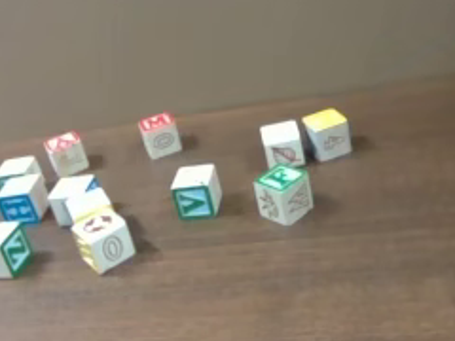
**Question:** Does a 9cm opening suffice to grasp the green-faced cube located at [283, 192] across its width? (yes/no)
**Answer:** Yes.

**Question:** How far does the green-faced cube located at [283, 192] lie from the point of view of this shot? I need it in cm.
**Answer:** Roughly 42.9cm.

